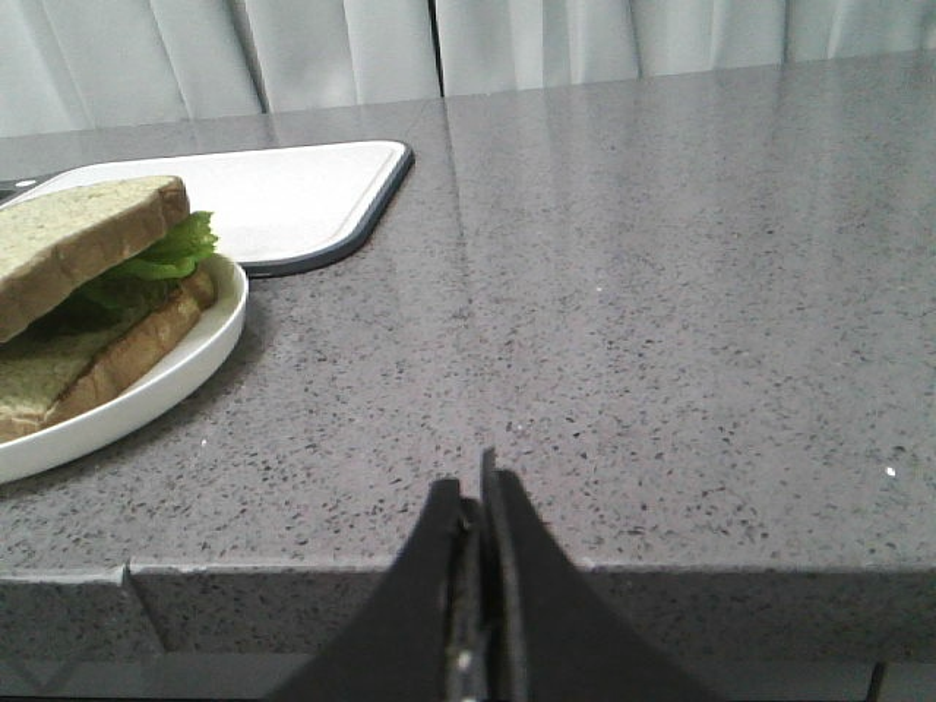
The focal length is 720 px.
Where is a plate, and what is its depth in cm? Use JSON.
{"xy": [190, 364], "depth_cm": 27.8}
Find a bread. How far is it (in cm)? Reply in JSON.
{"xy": [63, 237], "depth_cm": 27.1}
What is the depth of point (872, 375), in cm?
25.3
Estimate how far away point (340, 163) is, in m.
0.549
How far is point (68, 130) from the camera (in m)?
0.812
